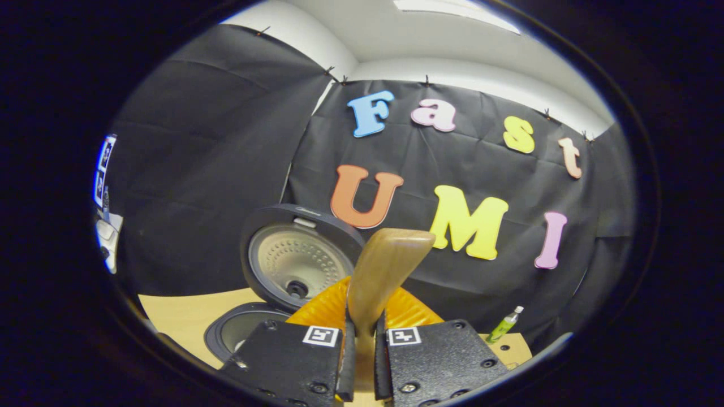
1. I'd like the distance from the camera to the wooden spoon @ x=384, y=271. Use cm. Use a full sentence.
In camera coordinates, the wooden spoon @ x=384, y=271 has a depth of 8.0 cm.
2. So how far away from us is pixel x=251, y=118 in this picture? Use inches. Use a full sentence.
Seen from the camera, pixel x=251, y=118 lies at a depth of 24.1 in.
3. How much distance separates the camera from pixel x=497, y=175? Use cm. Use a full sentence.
The depth of pixel x=497, y=175 is 63.0 cm.
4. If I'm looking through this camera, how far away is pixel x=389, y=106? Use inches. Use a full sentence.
The estimated depth of pixel x=389, y=106 from the camera is 32.1 in.
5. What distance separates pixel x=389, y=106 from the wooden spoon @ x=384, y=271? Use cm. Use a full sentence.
Pixel x=389, y=106 and the wooden spoon @ x=384, y=271 sit about 98.2 cm from each other.
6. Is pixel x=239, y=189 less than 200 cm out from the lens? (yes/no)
Yes
